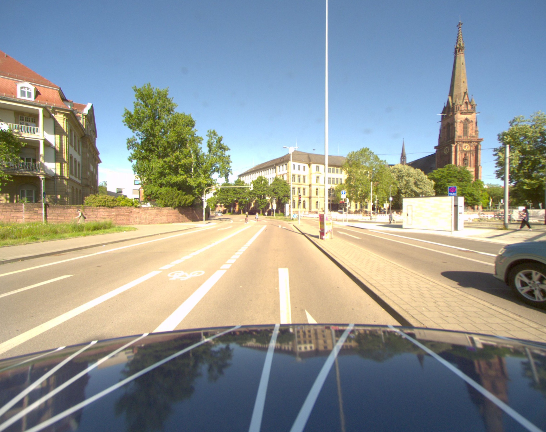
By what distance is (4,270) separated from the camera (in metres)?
7.37

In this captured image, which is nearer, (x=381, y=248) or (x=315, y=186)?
(x=381, y=248)

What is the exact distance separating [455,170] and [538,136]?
3687 cm

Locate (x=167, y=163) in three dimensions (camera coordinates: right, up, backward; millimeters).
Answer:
(-14777, 7442, -31255)

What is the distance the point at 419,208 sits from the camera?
61.2ft

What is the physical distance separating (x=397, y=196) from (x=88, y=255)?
79306mm

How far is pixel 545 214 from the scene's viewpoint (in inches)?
1138

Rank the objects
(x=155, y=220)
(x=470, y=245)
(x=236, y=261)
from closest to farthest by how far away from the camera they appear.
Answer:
(x=236, y=261)
(x=470, y=245)
(x=155, y=220)

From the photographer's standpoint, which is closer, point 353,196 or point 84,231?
point 84,231

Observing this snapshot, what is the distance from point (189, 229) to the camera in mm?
22976

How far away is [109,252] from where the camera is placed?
10.2m

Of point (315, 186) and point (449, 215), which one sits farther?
point (315, 186)

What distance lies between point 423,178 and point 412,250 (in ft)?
213

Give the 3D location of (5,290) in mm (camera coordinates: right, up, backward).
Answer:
(-6325, -1753, -5364)

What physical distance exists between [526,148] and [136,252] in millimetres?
61319

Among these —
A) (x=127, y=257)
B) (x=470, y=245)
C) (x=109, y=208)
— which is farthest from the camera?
(x=109, y=208)

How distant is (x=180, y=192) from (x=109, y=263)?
25.3 m

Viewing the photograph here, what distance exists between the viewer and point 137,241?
1414cm

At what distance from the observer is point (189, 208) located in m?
35.1

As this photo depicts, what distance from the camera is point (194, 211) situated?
1439 inches

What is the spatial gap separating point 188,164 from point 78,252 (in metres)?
23.7

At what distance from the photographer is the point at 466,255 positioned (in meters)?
8.49

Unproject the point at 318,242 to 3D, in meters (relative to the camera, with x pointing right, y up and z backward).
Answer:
(2.23, -1.30, -10.56)
